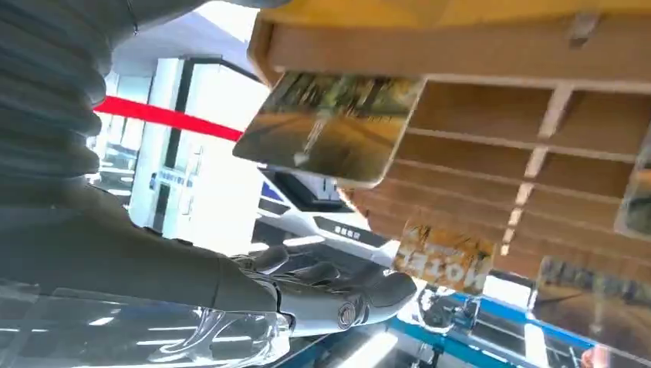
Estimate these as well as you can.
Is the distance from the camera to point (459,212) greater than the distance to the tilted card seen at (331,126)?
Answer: yes
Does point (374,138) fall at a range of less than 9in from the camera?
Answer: yes
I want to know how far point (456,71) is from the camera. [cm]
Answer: Somewhere near 9.5cm.
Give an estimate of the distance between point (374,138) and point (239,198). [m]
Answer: Best guess: 3.859m.
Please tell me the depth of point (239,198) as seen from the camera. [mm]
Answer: Maybe 3819mm.
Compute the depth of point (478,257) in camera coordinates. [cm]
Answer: 19.3cm.
